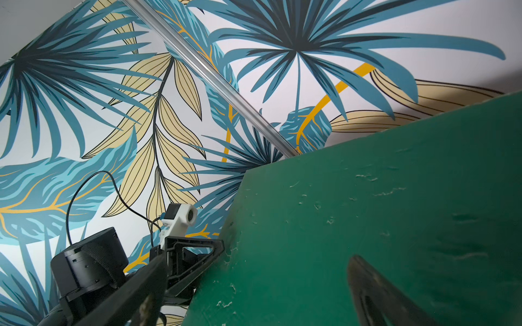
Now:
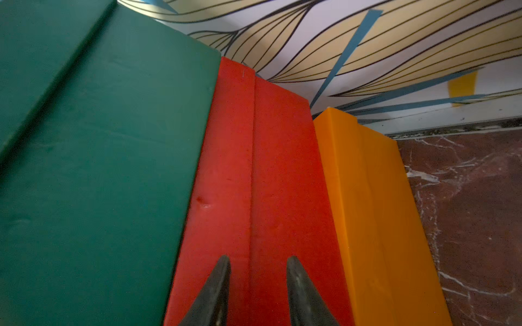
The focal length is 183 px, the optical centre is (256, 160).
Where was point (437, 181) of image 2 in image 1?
out of view
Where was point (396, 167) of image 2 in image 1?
out of view
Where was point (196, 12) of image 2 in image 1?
[438, 110]
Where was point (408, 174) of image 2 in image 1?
out of view
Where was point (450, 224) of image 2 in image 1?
out of view
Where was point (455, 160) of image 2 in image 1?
out of view
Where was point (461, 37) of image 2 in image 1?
out of view
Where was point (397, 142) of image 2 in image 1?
out of view
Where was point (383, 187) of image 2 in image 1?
out of view
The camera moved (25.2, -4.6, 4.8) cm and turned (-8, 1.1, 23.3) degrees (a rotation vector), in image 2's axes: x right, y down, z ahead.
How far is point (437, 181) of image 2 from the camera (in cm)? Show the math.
In image 1: out of view, so can't triangulate
Depth ~ 19.3 cm
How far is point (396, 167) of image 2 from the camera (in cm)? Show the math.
In image 1: out of view, so can't triangulate
Depth ~ 21.5 cm
